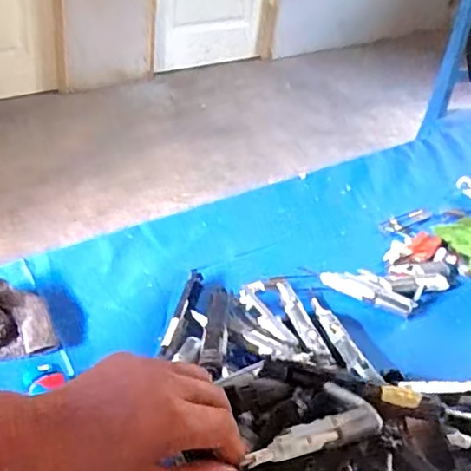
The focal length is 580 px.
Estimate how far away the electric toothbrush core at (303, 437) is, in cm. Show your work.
Opposite edges: (242, 463), (383, 420)
True size ~ 9.9 cm
Apparent size = sqrt((383 - 242)**2 + (463 - 420)**2) = 147 px
Depth = focal length * true size / apparent size = 580 * 9.9 / 147 = 39.1 cm
